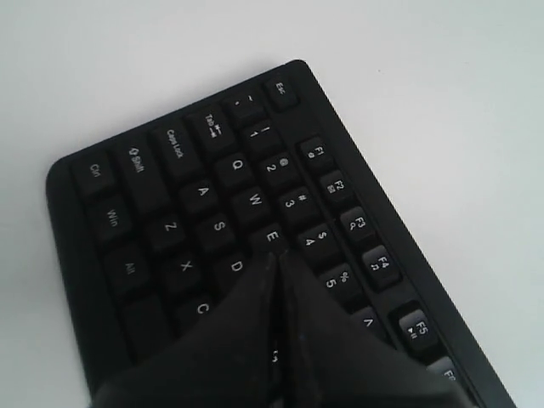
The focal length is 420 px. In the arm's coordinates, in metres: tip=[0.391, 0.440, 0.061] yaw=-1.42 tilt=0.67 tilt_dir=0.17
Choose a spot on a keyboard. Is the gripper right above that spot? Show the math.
Keyboard: pixel (163, 210)
Going straight down, the gripper lands at: (272, 310)
Gap right in the image ≈ -0.050 m
Gap up in the image ≈ 0.042 m
Image right, in the arm's axes = (cos(yaw), sin(yaw)) = (cos(-1.42), sin(-1.42)) = (0.150, -0.989)
Image up, in the arm's axes = (-sin(yaw), cos(yaw)) = (0.989, 0.150)
Move = gap right × image right + gap up × image up = -0.050 × (0.150, -0.989) + 0.042 × (0.989, 0.150) = (0.034, 0.056) m
Target = tip + move = (0.391, 0.440) + (0.034, 0.056) = (0.425, 0.496) m
Distance to move = √(0.034² + 0.056²) = 0.066 m
Lined up (within 0.02 m)? 0.066 ≥ 0.02, so no
